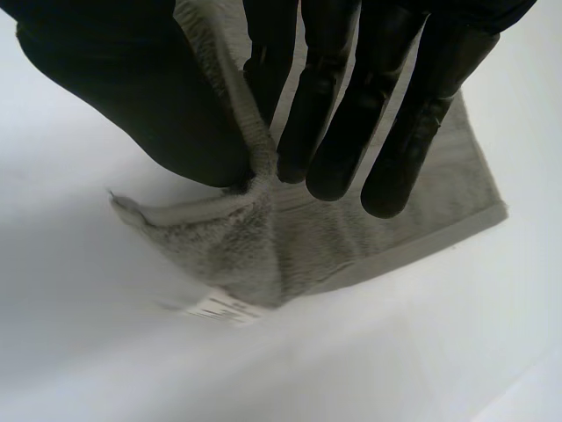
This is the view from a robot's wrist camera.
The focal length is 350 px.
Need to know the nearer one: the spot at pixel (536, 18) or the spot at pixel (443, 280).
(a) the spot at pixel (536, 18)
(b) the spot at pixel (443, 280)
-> b
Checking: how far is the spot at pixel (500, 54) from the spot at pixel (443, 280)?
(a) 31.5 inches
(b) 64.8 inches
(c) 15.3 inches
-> c
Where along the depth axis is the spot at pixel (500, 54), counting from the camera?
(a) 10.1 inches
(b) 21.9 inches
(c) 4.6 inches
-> b
